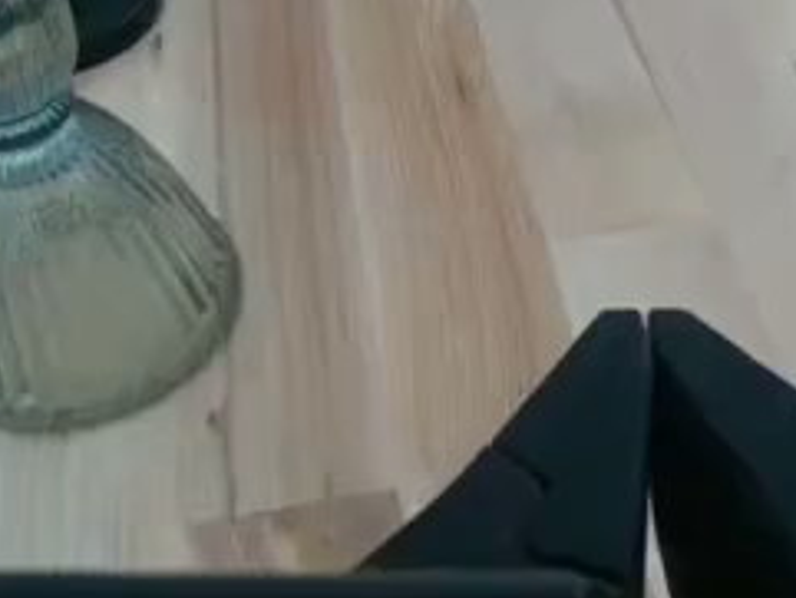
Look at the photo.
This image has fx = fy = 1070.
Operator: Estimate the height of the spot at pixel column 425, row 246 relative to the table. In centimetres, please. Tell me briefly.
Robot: Measured up from the table, the spot at pixel column 425, row 246 is at 0.0 cm.
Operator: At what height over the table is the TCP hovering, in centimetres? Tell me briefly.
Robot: The tool tip's height over the table is 10.8 cm.
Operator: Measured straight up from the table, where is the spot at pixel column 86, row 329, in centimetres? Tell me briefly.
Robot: The spot at pixel column 86, row 329 is 2.1 cm above the table.
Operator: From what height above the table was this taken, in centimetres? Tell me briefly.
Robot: The camera is 19.8 cm above the table.
